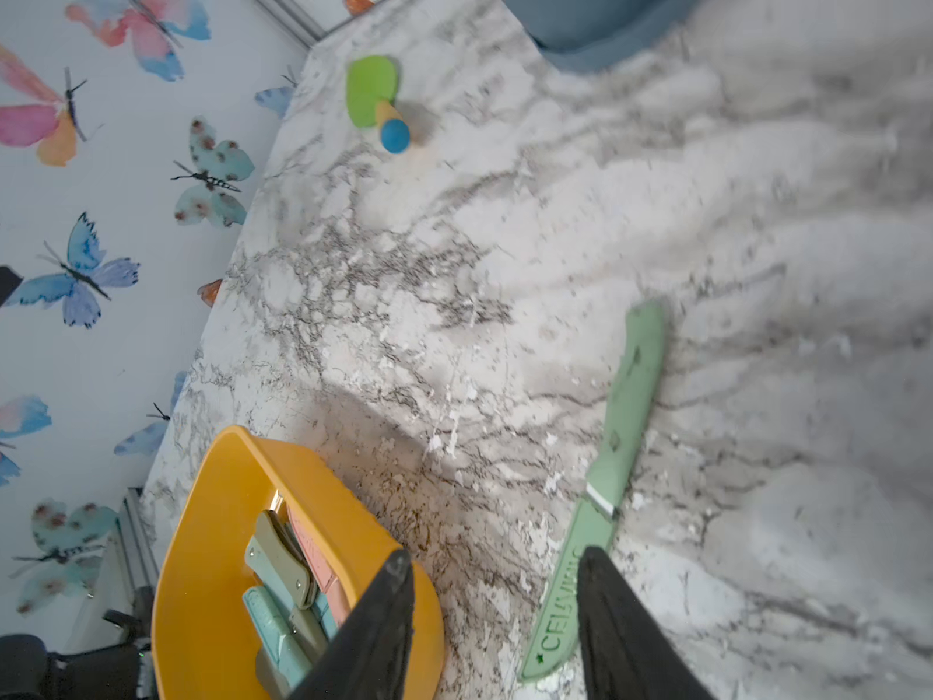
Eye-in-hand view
Q: Across and up/down, how far is the slender pale green knife from where the TCP is pointing, in centimeters?
A: About 3.1 cm right and 10.3 cm down.
Q: Compute the distance along the gripper's forward axis from the finger tips to the slender pale green knife. Give it in centimeters.
A: The slender pale green knife: 4.3 cm.
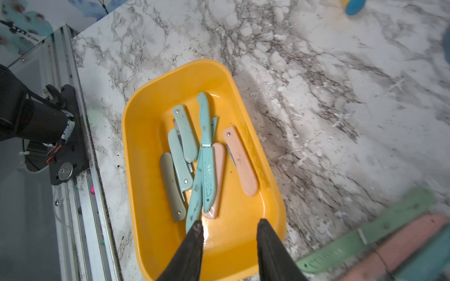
Q: Across and up/down, how far is the pink knife at (396, 250) from where the TCP is pointing, in centimeters?
A: About 18.9 cm right and 9.4 cm down.
Q: Compute the distance along the gripper's forward axis from the finger tips to the pink knife at (396, 250). Give it in centimeters.
A: The pink knife at (396, 250): 4.4 cm.
